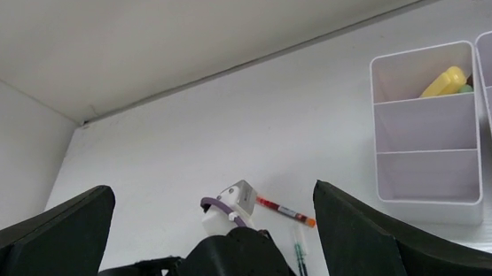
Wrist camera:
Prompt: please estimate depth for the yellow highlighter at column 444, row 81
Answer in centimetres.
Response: 34.8

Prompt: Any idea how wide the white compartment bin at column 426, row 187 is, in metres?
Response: 0.107

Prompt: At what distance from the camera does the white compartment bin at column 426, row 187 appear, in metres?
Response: 0.408

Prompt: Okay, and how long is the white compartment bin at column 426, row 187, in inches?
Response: 7.5

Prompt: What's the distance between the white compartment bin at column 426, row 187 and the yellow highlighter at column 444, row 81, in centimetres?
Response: 13.0

